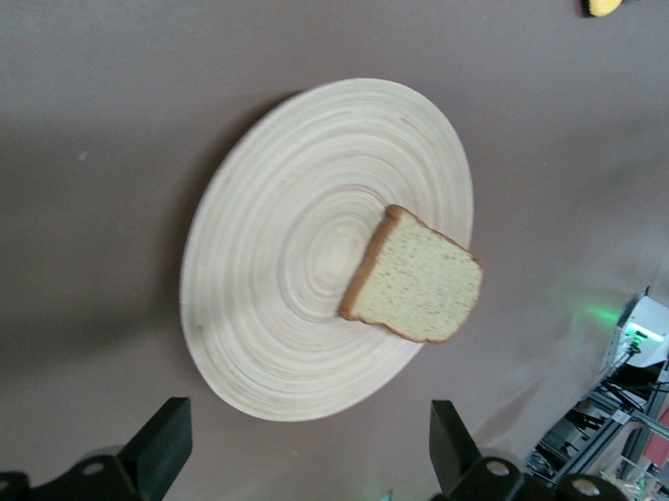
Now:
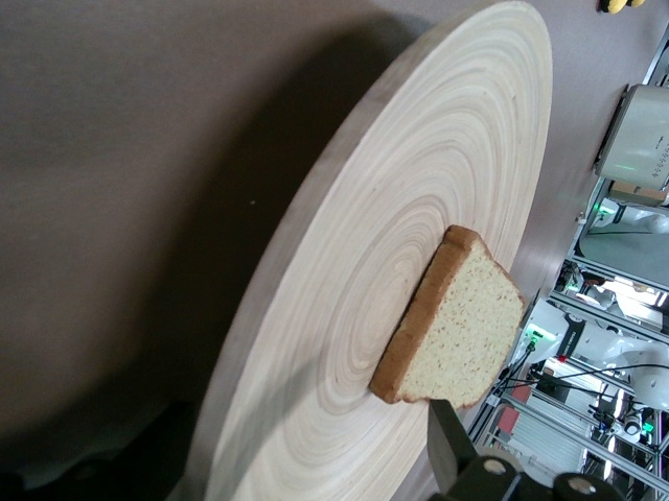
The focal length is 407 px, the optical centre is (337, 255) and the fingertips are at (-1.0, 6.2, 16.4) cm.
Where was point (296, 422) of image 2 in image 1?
[266, 308]
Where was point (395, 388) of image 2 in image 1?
[349, 310]
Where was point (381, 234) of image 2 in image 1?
[309, 206]
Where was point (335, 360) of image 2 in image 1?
[294, 281]
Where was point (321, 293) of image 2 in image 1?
[263, 234]
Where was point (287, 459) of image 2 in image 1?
[263, 329]
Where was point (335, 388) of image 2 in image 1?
[300, 301]
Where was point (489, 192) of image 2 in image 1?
[423, 181]
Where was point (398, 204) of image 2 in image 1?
[319, 189]
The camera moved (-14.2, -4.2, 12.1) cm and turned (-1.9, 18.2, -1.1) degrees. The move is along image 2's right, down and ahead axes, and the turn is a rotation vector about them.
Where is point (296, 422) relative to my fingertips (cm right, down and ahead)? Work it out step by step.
In image 1: (266, 308)
Lens distortion: small
With the camera's turn undone = (266, 308) rotated by (1.9, -18.2, 1.1) degrees = (119, 297)
Disparity in x = 119 - 296 = -177 px
Pixels from centre = 119 - 337 = -218 px
Depth = (focal length × move right - pixels from centre × move ahead) / disparity = (407 × (-14.2) - (-218) × 12.1) / (-177) = (-5779.4 - (-2637.8)) / (-177) = -3141.6 / (-177) = 17.7 cm
Right of the camera = (x - centre x) × depth / focal length = (296 - 337) × 17.7 / 407 = -1.8 cm
Down from the camera = (y - centre y) × depth / focal length = (422 - 255) × 17.7 / 407 = 7.3 cm
Offset = (right, down, depth) - fingertips = (-1.8, 7.3, 17.7) - (-1.0, 6.2, 16.4) = (-0.8, 1.1, 1.3) cm
Between the fingers? maybe
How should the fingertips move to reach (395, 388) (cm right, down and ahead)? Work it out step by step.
In image 1: (349, 310)
Lens distortion: small
With the camera's turn undone = (349, 310) rotated by (1.9, -18.2, 1.1) degrees = (216, 297)
Disparity in x = 216 - 395 = -179 px
Pixels from centre = 216 - 337 = -121 px
Depth = (focal length × move right - pixels from centre × move ahead) / disparity = (407 × (-14.2) - (-121) × 12.1) / (-179) = (-5779.4 - (-1464.1)) / (-179) = -4315.3 / (-179) = 24.1 cm
Right of the camera = (x - centre x) × depth / focal length = (395 - 337) × 24.1 / 407 = 3.4 cm
Down from the camera = (y - centre y) × depth / focal length = (388 - 255) × 24.1 / 407 = 7.9 cm
Offset = (right, down, depth) - fingertips = (3.4, 7.9, 24.1) - (-1.0, 6.2, 16.4) = (4.4, 1.7, 7.7) cm
Between the fingers? no
